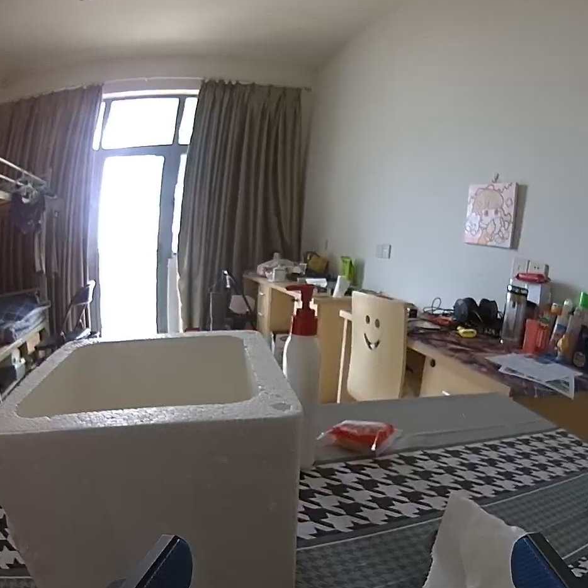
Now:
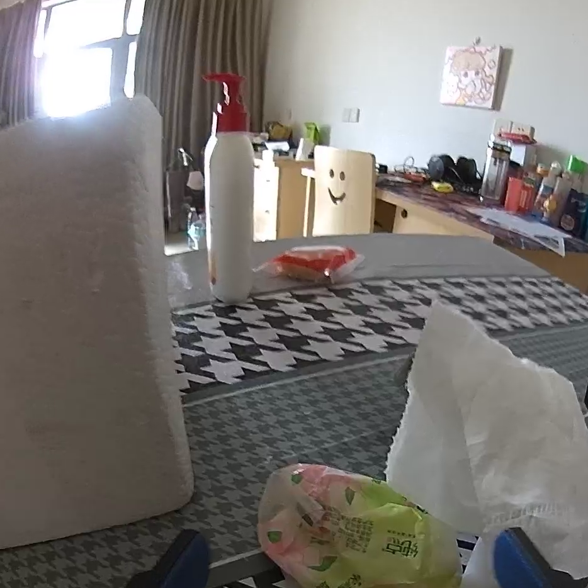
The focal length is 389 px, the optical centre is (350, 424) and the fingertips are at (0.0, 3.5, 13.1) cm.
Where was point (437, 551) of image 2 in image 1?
out of view
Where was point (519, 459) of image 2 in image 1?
out of view
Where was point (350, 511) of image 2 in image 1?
out of view
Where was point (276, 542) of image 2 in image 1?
out of view
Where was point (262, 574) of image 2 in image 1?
out of view
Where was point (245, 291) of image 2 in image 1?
[310, 461]
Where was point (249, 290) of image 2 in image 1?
[313, 459]
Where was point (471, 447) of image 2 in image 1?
out of view
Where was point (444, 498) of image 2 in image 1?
out of view
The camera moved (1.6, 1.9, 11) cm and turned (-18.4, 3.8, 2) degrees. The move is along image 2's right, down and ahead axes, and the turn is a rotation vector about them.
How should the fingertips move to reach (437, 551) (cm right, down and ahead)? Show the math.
Match in image 1: out of view, so can't triangulate
Depth by eye: about 12.5 cm
Right of the camera: about 2.9 cm
Down from the camera: about 4.3 cm
From the fingertips = (right, down, depth) - fingertips = (2.9, 4.3, 12.5) - (0.0, 3.5, 13.1) = (2.9, 0.8, -0.6) cm
Between the fingers? maybe
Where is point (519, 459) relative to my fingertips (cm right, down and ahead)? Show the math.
Match in image 1: out of view, so can't triangulate
Depth by eye: about 15.0 cm
Right of the camera: about 7.0 cm
Down from the camera: about 1.5 cm
From the fingertips = (right, down, depth) - fingertips = (7.0, 1.5, 15.0) - (0.0, 3.5, 13.1) = (7.0, -2.0, 1.9) cm
Between the fingers? no
